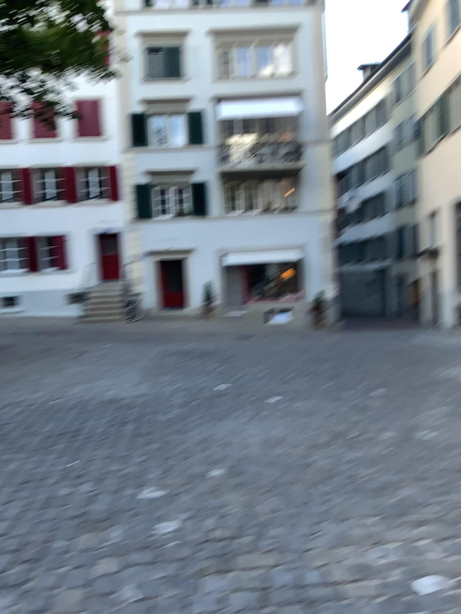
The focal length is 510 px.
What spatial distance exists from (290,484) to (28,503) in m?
1.59

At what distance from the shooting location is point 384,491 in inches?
121

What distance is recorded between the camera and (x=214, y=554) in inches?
95.0

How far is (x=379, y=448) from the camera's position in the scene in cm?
386

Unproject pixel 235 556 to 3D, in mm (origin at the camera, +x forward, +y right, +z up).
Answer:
(2387, 28, -1204)

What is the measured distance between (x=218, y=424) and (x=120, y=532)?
193 centimetres

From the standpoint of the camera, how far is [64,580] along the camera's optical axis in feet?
7.45

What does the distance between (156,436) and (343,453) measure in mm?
1508

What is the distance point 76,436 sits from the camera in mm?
4215

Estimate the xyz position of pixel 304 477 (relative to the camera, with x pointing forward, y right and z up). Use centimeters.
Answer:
(334, 50, -116)

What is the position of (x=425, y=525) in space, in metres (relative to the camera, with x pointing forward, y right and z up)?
(2.66, 1.02, -1.18)

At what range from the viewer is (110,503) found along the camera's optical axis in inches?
117

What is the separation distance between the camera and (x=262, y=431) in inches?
171

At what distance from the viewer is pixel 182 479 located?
3312mm

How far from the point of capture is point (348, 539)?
2.53 meters
